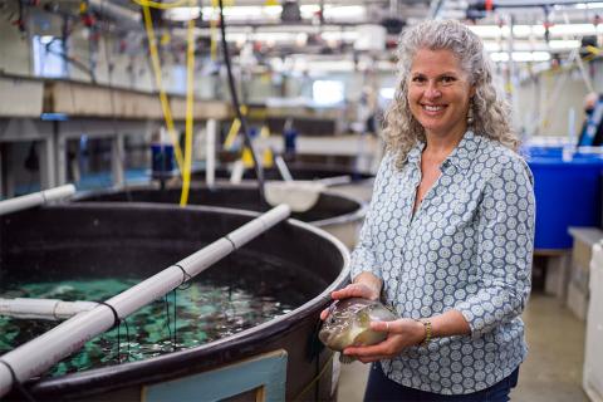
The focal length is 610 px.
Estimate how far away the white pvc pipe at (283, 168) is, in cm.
643.8
